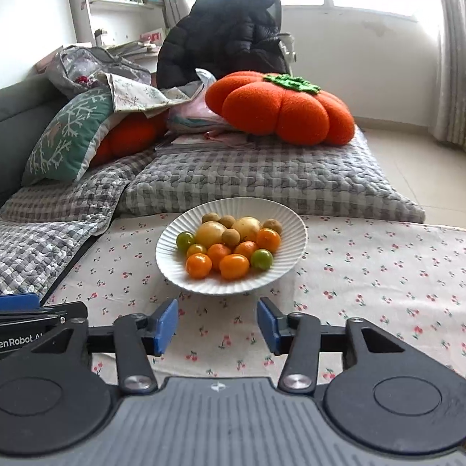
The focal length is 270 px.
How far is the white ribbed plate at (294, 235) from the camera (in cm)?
36.9
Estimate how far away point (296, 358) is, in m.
0.067
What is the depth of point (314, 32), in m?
1.564
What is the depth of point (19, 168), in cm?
71.7
